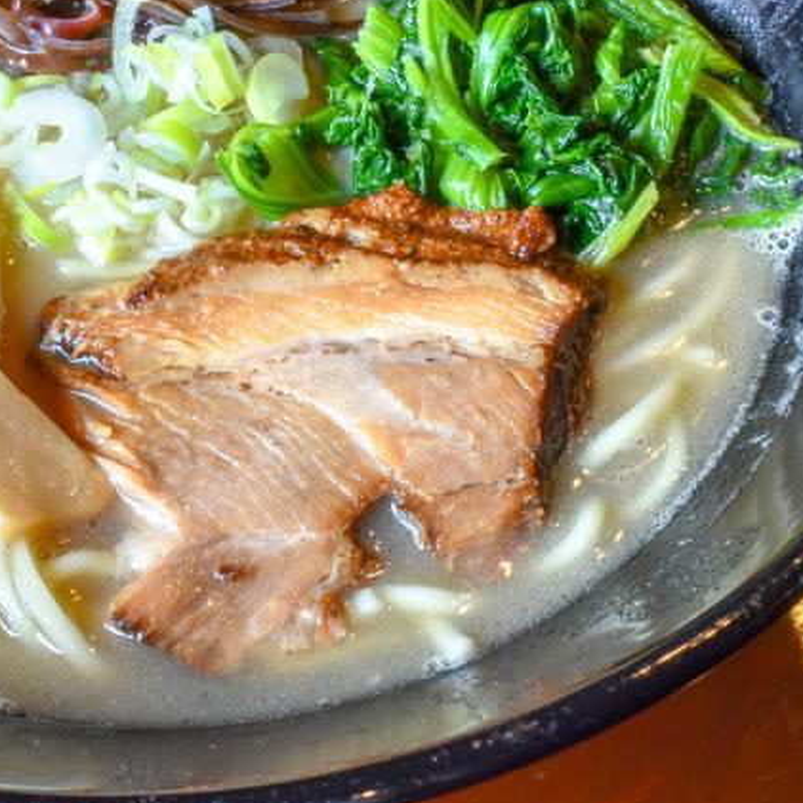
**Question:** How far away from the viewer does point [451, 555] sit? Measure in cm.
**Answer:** 26 cm

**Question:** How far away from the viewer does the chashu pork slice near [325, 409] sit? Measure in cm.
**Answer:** 27 cm

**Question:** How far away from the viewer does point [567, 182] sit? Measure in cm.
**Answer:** 29 cm

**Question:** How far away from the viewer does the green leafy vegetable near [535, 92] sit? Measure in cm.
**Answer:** 30 cm

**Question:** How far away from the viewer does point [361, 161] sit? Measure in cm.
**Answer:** 30 cm

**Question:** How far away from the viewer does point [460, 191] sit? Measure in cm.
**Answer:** 30 cm

